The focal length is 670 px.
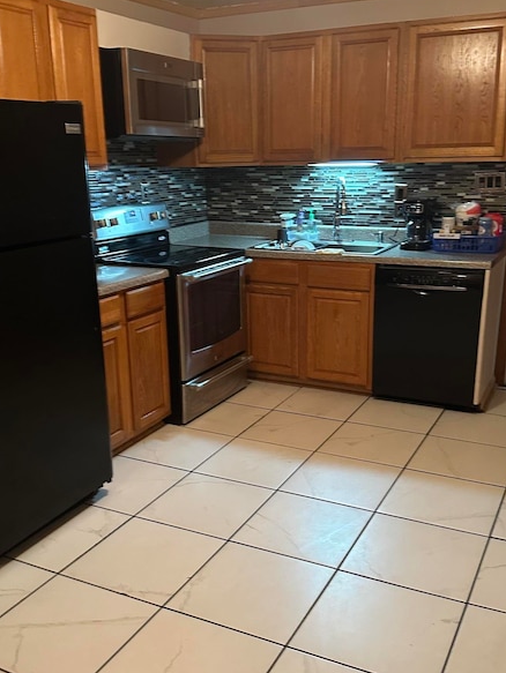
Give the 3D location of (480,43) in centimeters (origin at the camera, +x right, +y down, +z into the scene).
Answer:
(121, -156, 359)

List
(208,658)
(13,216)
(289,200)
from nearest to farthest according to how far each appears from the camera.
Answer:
(208,658), (13,216), (289,200)

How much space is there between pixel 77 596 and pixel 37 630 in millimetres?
189

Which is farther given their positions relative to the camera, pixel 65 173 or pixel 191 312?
pixel 191 312

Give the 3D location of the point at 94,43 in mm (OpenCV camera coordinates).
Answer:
(-759, -1401, 3241)

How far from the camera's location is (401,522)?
2.67 metres

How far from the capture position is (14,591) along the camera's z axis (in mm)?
2287

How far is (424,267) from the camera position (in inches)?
146

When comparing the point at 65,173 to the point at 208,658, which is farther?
the point at 65,173

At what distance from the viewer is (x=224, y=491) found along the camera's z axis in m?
2.94

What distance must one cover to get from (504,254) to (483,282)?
0.49m

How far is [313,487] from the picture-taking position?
9.75 feet

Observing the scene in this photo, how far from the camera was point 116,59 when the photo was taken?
11.3ft

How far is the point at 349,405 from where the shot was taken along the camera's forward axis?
396cm

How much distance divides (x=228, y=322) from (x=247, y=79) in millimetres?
1519

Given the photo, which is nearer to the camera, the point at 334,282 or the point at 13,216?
the point at 13,216

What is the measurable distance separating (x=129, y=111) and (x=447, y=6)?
193 cm

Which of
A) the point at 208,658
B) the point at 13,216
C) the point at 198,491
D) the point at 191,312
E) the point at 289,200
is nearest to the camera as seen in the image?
the point at 208,658

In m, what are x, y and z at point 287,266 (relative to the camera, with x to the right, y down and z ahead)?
(0.21, -0.43, 4.10)

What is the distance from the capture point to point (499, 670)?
1.89 metres

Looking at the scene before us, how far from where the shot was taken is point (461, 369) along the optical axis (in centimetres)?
372

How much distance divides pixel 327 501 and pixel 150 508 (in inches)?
29.6

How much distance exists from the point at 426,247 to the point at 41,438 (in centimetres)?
249
